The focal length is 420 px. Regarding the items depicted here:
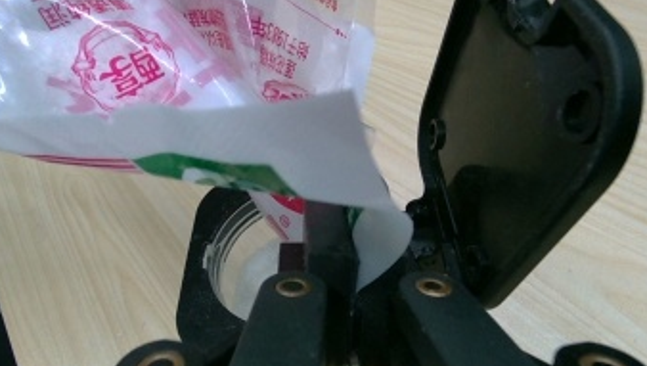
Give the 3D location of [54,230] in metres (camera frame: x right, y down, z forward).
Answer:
(-0.187, 0.033, 0.278)

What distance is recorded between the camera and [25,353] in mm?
220

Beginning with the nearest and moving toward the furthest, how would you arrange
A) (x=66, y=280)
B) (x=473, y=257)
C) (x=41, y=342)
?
1. (x=473, y=257)
2. (x=41, y=342)
3. (x=66, y=280)

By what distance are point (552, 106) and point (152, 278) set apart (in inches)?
8.96

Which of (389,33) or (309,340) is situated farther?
(389,33)

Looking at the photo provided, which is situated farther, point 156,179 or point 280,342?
point 156,179

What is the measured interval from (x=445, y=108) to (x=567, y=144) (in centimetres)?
6.5

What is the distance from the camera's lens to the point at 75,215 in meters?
0.284

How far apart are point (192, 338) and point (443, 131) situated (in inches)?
3.82

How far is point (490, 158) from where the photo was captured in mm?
103

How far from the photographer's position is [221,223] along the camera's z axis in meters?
0.154

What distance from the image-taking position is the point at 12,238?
0.914ft

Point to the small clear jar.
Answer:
(257, 257)

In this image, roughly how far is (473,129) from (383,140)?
0.174 metres

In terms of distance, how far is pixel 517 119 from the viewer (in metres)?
0.090

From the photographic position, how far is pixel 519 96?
89 mm

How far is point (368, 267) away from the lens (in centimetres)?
8.9

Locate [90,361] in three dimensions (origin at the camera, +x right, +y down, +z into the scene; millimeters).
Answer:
(-124, 95, 211)
